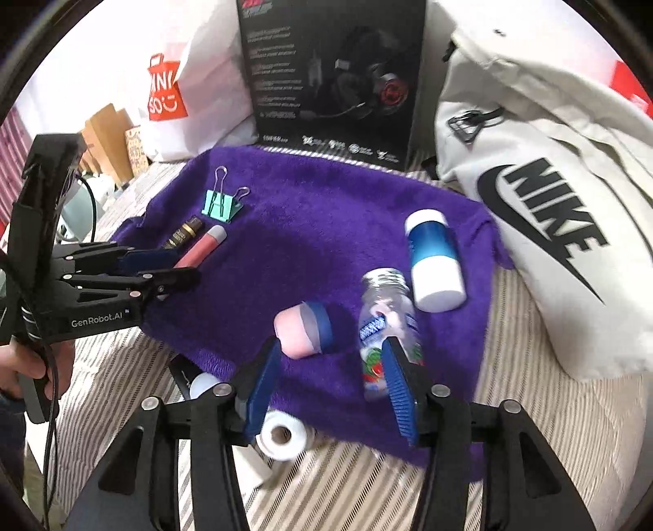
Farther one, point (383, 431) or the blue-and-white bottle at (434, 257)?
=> blue-and-white bottle at (434, 257)
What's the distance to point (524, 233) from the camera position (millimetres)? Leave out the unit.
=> 152
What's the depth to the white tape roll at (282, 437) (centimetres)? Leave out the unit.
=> 11.7
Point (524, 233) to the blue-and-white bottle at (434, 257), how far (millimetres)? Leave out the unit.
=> 83
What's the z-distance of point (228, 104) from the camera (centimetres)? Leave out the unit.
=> 25.3
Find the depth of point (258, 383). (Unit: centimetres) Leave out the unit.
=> 8.0
